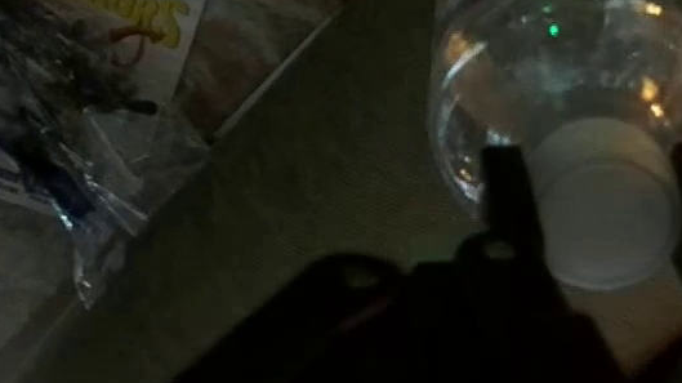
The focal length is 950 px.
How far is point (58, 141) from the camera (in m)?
0.566
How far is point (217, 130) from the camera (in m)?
0.608
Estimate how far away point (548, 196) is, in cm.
16.4
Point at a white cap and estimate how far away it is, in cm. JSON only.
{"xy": [602, 172], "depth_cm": 16.3}
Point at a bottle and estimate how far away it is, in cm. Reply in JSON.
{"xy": [574, 62], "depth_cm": 20.0}
